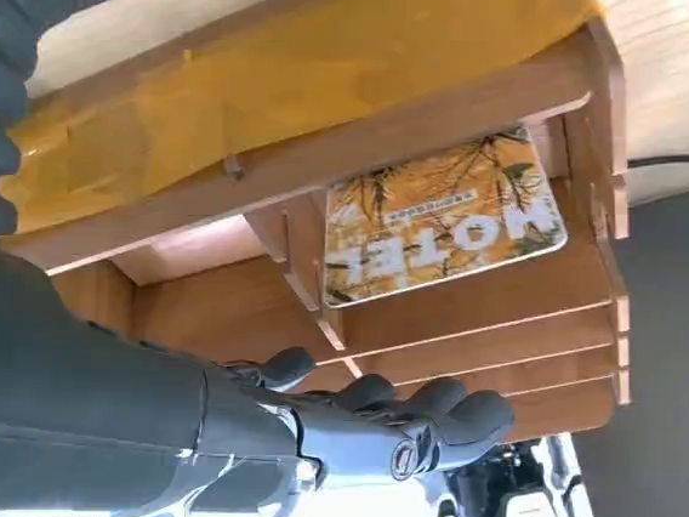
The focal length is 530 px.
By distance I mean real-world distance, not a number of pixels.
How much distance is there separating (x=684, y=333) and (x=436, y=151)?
0.758 feet

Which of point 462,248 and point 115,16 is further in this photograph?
point 115,16

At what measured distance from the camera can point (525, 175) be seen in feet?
0.39

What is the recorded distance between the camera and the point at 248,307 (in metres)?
0.23

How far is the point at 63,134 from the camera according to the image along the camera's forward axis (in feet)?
0.62

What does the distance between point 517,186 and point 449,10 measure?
0.06m

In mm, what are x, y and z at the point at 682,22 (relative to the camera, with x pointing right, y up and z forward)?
(135, 94, 200)

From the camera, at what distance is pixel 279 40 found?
6.41 inches

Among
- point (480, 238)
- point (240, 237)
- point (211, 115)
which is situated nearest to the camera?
point (480, 238)

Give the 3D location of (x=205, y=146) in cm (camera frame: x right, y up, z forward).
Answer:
(-4.2, 3.4, 16.0)

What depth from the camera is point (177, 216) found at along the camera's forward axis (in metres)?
0.16

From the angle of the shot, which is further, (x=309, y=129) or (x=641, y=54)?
(x=641, y=54)

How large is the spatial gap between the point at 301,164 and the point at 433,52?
0.05 meters

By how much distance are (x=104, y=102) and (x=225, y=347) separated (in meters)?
0.10

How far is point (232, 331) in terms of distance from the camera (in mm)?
227

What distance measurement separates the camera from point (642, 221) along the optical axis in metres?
0.33

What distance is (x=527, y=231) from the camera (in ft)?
0.36

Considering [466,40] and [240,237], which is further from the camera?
[240,237]

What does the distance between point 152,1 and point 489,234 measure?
13.0cm

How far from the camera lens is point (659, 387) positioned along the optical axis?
10.56 inches

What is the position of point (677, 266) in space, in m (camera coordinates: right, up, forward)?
(0.200, -0.005, 0.303)

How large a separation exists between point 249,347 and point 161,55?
4.54 inches

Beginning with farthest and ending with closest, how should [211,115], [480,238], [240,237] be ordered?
1. [240,237]
2. [211,115]
3. [480,238]
